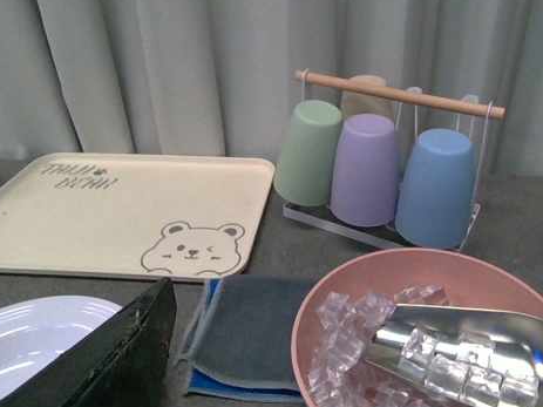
**Question:** the move, not forward, that aims the claw at the scoop seen at (531, 347)? I need it in cm. A rough figure will do.
**Answer:** Right 14 centimetres, then down 18 centimetres

**Question:** How far are you from the pink bowl seen at (474, 283)? Measure from the fingertips. I need it in cm. A rough figure will do.
**Answer:** 32 centimetres

**Question:** Along the viewing direction, how far away is the scoop seen at (531, 347)? I need it in cm. A rough figure will do.
**Answer:** 31 centimetres

